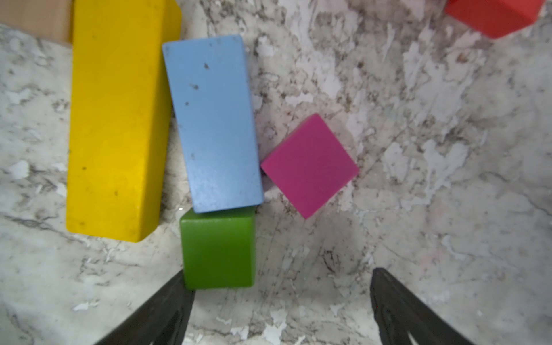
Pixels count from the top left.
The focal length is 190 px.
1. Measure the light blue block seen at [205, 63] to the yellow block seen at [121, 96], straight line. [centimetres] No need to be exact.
3 centimetres
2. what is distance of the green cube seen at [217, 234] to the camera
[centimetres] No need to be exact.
8 centimetres
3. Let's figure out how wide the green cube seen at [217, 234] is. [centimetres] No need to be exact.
3 centimetres
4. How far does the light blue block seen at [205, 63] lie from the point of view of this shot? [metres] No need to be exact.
0.07 metres
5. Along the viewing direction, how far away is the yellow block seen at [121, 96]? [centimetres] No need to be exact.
7 centimetres
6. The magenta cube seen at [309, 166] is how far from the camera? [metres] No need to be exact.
0.08 metres
